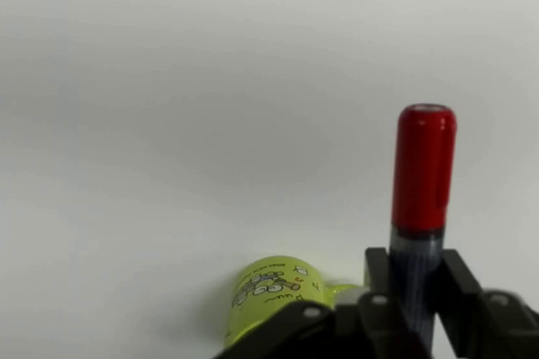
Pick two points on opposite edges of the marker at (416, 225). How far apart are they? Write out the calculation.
Actual size ~ 1.6 cm
Opposite edges: (392, 223), (444, 228)
Size in pixels = sqrt((444 - 392)**2 + (228 - 223)**2) = 52 px
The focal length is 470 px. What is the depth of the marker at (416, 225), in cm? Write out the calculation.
Distance = focal length * actual size / size in pixels = 470 * 1.6 / 52 = 14.5 cm
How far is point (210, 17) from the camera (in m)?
0.327
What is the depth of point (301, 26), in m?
0.336
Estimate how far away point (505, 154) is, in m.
0.392
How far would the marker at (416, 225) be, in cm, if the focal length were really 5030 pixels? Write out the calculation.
Distance = focal length * actual size / size in pixels = 5030 * 1.6 / 52 = 154.8 cm
